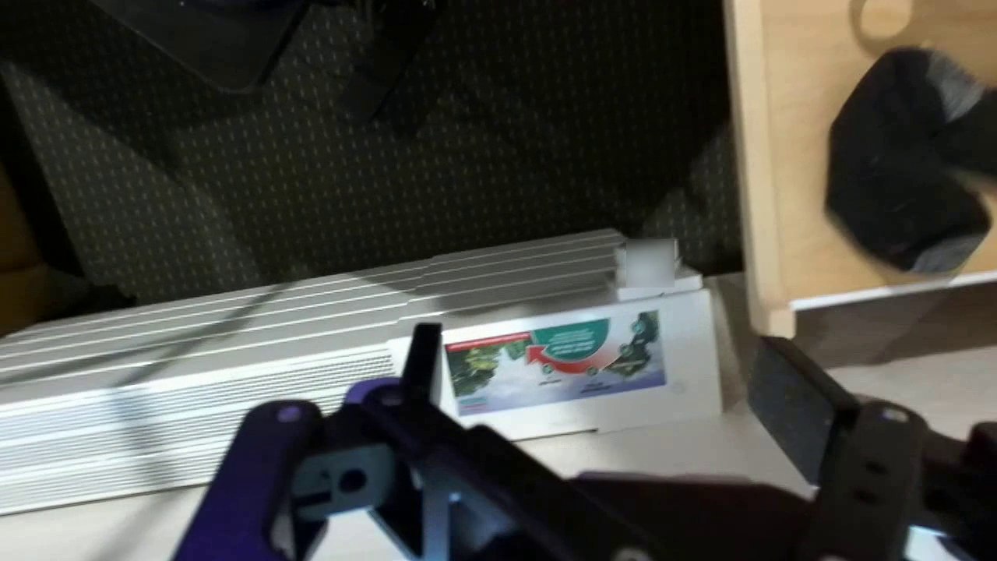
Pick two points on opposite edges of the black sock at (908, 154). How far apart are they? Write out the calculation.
Real size ≈ 14.5 cm
Edge pixels: (908, 49), (908, 270)
Size in the image = 270 − 49 = 221 px
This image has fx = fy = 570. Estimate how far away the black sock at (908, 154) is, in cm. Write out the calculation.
Depth = focal length × real size / size in the image = 570 × 14.5 / 221 = 37.4 cm
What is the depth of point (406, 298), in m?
0.718
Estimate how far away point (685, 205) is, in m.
1.141
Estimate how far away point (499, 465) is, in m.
0.089
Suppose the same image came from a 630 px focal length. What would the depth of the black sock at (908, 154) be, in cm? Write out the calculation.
Depth = focal length × real size / size in the image = 630 × 14.5 / 221 = 41.3 cm
